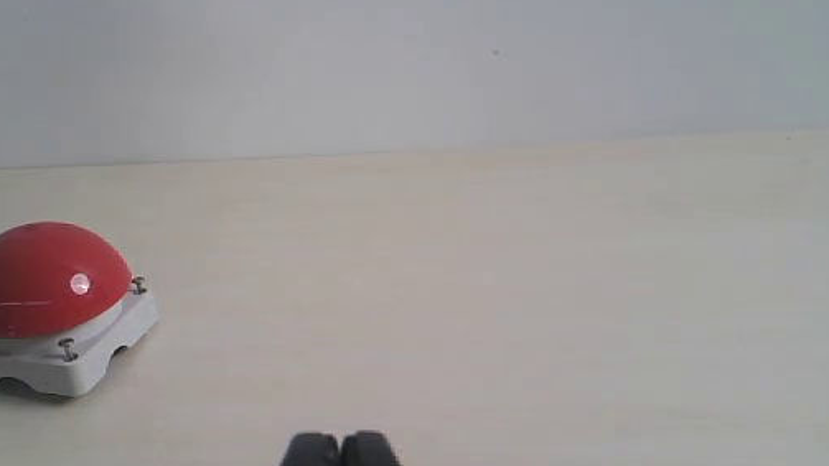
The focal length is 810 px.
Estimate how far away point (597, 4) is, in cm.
63.6
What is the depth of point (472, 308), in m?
0.48
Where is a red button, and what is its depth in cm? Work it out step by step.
Pixel: (42, 284)
Edges: (44, 394), (68, 223)
Apparent size = √((68 − 44)² + (394 − 223)²) = 173 px
True size ≈ 9.4 cm
Depth = focal length × true size / apparent size = 810 × 9.4 / 173 = 44.0 cm
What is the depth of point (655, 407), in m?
0.40
